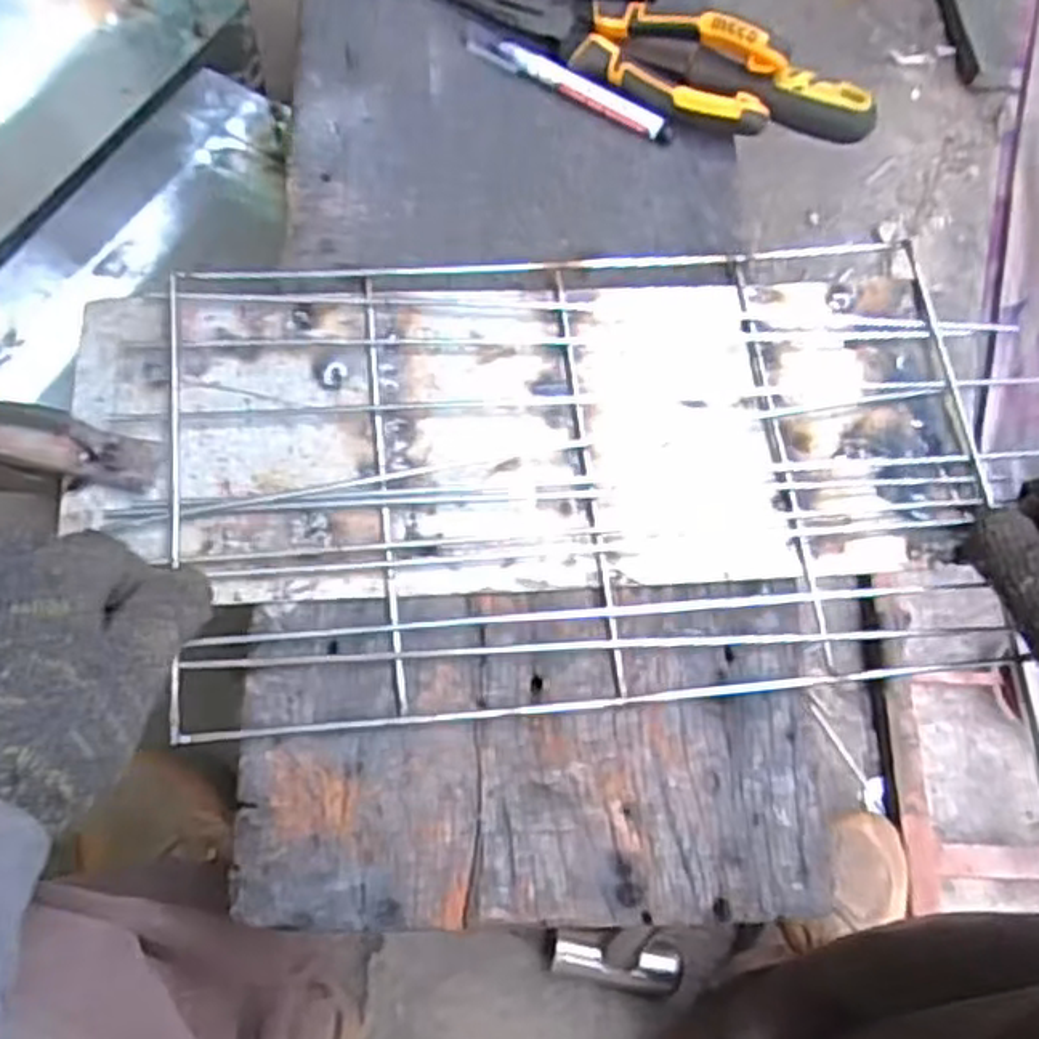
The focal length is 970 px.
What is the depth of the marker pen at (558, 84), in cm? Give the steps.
Edges: (468, 36), (671, 134)
Physical size across the view ≈ 12.7 cm
Apparent size = √((671 − 468)² + (134 − 36)²) = 225 px
Depth = focal length × physical size ÷ apparent size = 970 × 12.7 ÷ 225 = 54.8 cm
